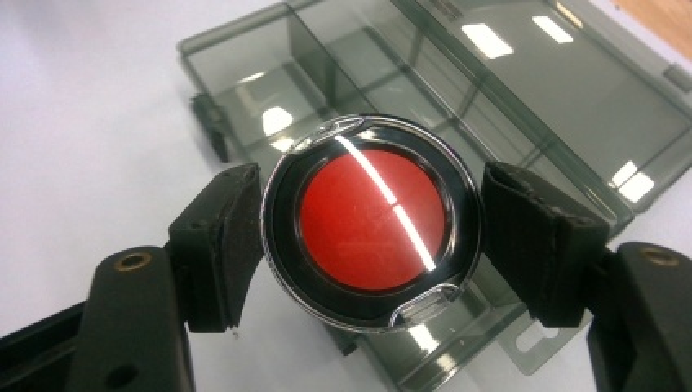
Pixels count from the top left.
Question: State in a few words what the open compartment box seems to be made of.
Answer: Clear, grey-tinted plastic

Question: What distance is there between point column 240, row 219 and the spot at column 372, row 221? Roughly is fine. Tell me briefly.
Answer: 3 centimeters

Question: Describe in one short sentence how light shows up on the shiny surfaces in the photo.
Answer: Bright overhead lights leave sharp white reflections on the shiny surfaces.

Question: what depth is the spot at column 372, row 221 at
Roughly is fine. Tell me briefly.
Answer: 9 centimeters or so.

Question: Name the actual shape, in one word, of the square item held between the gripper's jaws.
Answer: Round

